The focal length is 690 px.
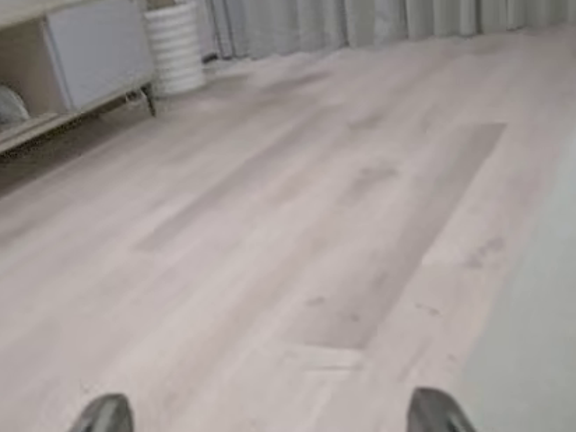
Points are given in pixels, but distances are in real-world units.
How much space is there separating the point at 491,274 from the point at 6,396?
89.2 cm

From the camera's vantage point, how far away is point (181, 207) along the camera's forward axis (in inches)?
74.39

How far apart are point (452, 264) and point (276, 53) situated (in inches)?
102.20

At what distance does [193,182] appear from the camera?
205.7cm

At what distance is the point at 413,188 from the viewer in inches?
67.93

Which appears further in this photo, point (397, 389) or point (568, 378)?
point (397, 389)

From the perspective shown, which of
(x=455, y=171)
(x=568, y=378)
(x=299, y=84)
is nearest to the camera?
(x=568, y=378)

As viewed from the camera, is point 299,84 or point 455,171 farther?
point 299,84

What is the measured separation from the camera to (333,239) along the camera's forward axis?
1.533m

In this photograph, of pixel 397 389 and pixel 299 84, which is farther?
pixel 299 84

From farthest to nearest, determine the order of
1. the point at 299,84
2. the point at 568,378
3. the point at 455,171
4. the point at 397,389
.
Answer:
the point at 299,84
the point at 455,171
the point at 397,389
the point at 568,378

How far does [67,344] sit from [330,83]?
1.885m

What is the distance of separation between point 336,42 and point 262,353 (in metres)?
2.687

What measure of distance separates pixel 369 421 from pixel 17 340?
0.761 m

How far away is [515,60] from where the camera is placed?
2721 mm

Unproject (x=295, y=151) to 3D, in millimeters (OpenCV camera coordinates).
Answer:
(22, -185, 2171)

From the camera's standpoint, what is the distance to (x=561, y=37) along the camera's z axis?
2.972m

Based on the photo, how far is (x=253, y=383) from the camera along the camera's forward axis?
107.0 cm

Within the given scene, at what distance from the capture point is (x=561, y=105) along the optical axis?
2139mm

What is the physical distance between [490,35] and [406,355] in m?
2.460

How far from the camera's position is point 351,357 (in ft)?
3.602

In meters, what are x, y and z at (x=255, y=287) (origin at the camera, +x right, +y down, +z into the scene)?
(-0.065, 0.144, 1.386)

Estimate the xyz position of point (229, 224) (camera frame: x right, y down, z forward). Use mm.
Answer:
(-141, 24, 1714)
